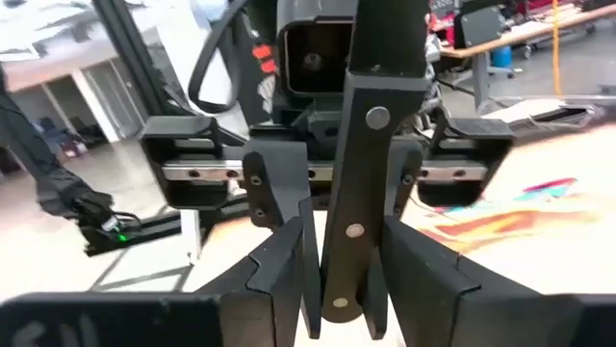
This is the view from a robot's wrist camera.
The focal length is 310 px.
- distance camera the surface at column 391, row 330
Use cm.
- Approx. 30.0 cm
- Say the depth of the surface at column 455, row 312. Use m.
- Approx. 0.059 m
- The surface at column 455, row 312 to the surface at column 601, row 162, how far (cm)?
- Approx. 53.5 cm
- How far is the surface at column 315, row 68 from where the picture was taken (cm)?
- Approx. 16.4 cm
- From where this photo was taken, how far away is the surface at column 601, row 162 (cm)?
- Approx. 43.1 cm
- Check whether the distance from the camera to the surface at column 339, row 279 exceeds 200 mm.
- No
